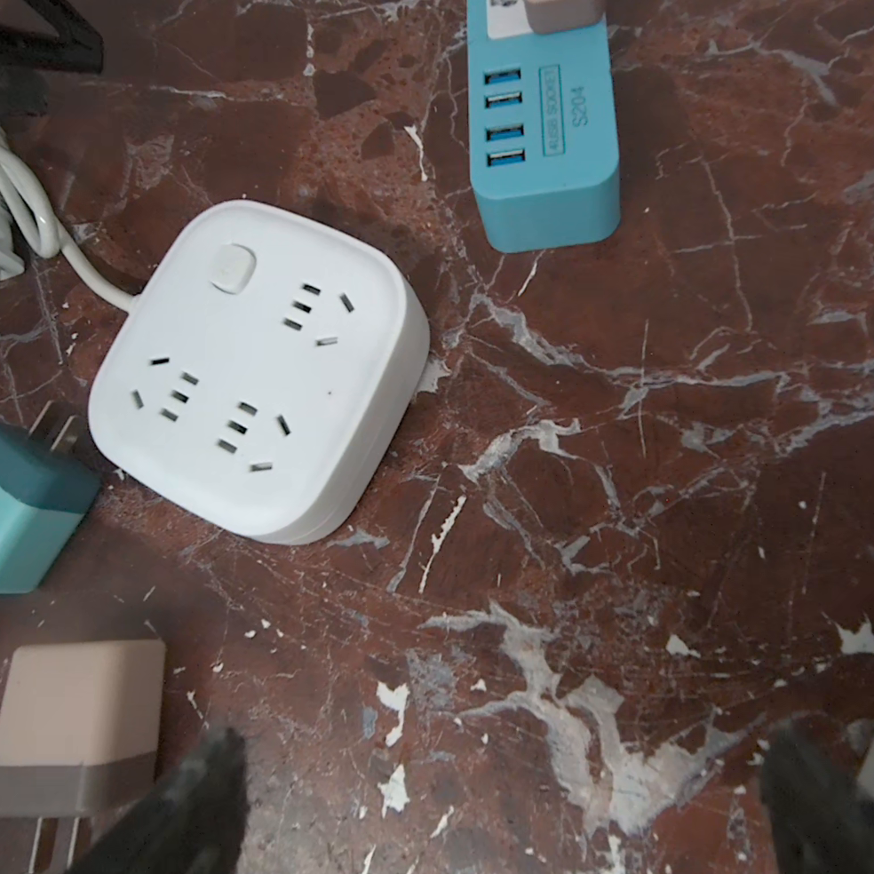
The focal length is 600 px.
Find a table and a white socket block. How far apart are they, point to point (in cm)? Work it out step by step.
Table: at (589, 431), depth ≈ 20.1 cm
White socket block: at (258, 366), depth ≈ 19.7 cm
Gap across the image ≈ 11.0 cm
Depth gap = 20.1 - 19.7 = 0.4 cm
Total distance = √(gap across the image² + depth gap²) = √(11.0² + 0.4²) = 11.0 cm
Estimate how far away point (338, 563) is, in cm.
20.6
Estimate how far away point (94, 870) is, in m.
0.07
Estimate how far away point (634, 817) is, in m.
0.17
